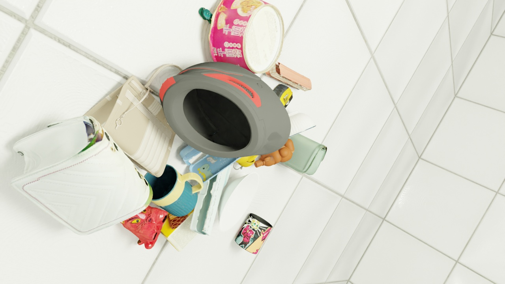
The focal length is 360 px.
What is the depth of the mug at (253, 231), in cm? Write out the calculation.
Opposite edges: (262, 218), (243, 249)
Actual span ≈ 11.5 cm
Apparent span = √((262 − 243)² + (249 − 218)²) = 36 px
Distance = focal length × actual span / apparent span = 360 × 11.5 / 36 = 115.0 cm
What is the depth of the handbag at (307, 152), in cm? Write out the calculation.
Opposite edges: (289, 137), (325, 154)
Actual span ≈ 12.1 cm
Apparent span = √((325 − 289)² + (154 − 137)²) = 40 px
Distance = focal length × actual span / apparent span = 360 × 12.1 / 40 = 108.9 cm
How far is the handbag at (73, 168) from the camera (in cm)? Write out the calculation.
Opposite edges: (36, 132), (115, 224)
Actual span ≈ 19.8 cm
Apparent span = √((115 − 36)² + (224 − 132)²) = 121 px
Distance = focal length × actual span / apparent span = 360 × 19.8 / 121 = 58.9 cm
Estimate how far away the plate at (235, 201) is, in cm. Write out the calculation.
Opposite edges: (253, 172), (223, 231)
Actual span ≈ 17.0 cm
Apparent span = √((253 − 223)² + (231 − 172)²) = 66 px
Distance = focal length × actual span / apparent span = 360 × 17.0 / 66 = 92.7 cm
